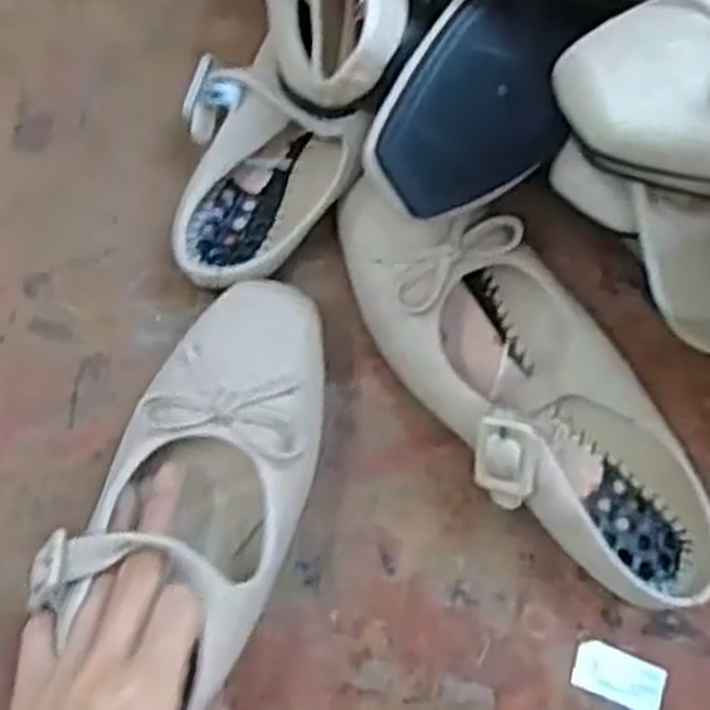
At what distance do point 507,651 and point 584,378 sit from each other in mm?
127

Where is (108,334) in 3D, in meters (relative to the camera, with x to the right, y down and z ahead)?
(-0.122, -0.010, 0.473)

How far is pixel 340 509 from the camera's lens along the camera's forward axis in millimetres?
474

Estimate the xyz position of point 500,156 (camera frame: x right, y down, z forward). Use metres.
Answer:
(0.061, -0.084, 0.411)

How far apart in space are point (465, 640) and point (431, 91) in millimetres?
247

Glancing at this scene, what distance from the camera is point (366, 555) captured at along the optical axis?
0.472 metres

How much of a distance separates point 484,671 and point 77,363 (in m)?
0.233

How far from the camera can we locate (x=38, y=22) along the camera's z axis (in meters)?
0.498

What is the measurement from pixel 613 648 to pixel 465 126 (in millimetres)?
249

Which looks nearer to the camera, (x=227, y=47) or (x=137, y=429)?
(x=137, y=429)

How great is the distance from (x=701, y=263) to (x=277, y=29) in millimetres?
228

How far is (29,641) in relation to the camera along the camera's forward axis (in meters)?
0.407

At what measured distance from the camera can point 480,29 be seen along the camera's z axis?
399 mm

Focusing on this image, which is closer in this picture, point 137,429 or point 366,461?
point 137,429

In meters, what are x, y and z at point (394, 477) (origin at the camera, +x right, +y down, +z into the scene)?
(0.017, 0.056, 0.480)

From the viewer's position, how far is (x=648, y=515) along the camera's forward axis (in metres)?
0.488

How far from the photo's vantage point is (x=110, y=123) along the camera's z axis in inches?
19.35

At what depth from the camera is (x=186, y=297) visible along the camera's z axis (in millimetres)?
479

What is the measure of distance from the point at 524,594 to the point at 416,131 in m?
0.222

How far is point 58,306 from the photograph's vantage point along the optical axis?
47.3 cm
